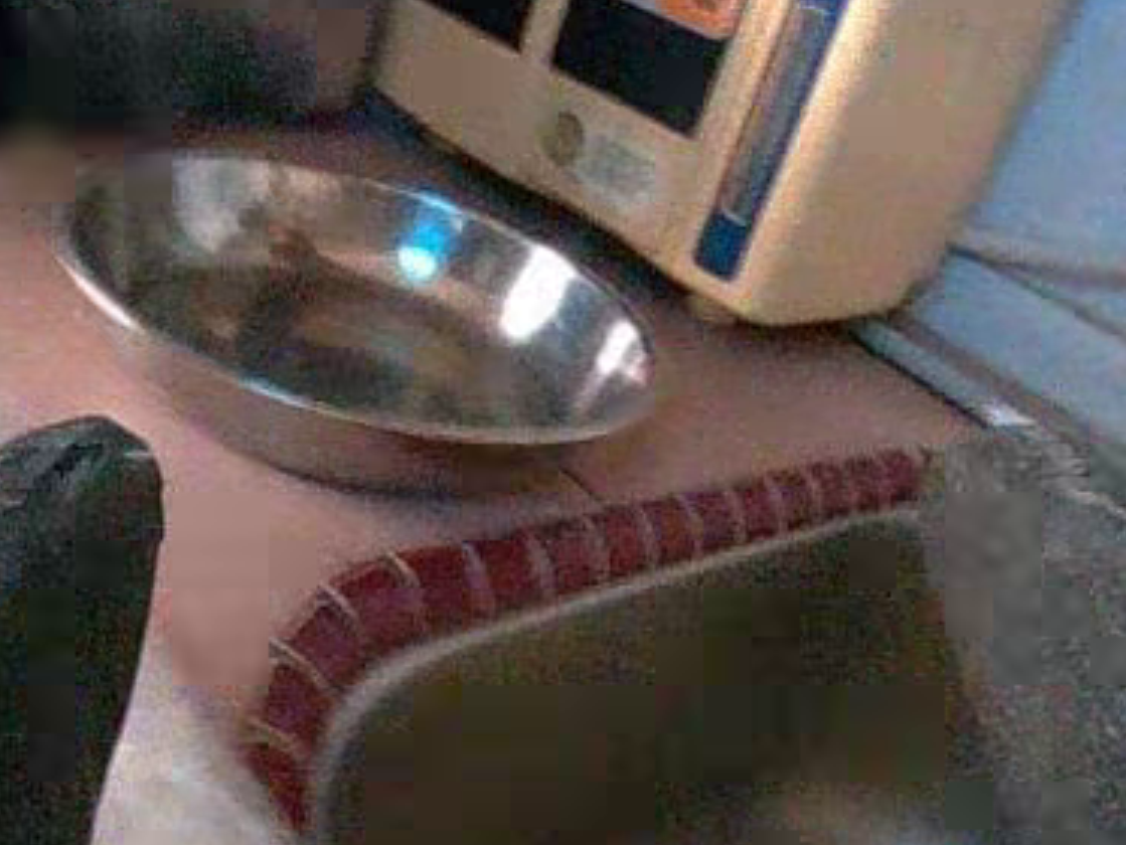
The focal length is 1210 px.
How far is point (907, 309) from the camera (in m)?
0.51
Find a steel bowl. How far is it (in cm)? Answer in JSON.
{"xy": [372, 336], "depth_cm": 35.9}
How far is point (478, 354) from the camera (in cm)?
36.3
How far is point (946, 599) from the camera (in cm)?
9.4
